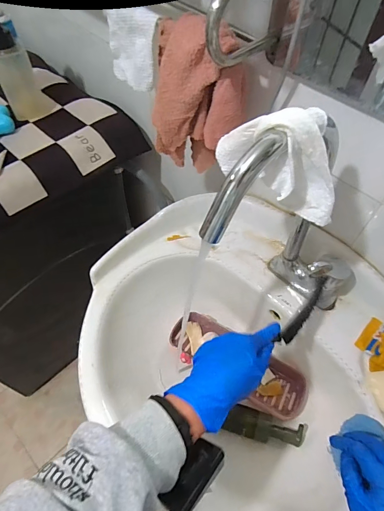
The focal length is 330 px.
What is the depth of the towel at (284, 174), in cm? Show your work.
Opposite edges: (317, 107), (317, 225)
Physical size ≈ 11.8 cm
Size in pixels = 225 - 107 = 118 px
Distance = focal length * physical size / size in pixels = 330 * 11.8 / 118 = 33.0 cm
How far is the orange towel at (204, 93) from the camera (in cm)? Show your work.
Opposite edges: (204, 17), (193, 165)
Physical size ≈ 21.2 cm
Size in pixels = sqrt((204 - 193)^2 + (165 - 17)^2) = 148 px
Distance = focal length * physical size / size in pixels = 330 * 21.2 / 148 = 47.3 cm
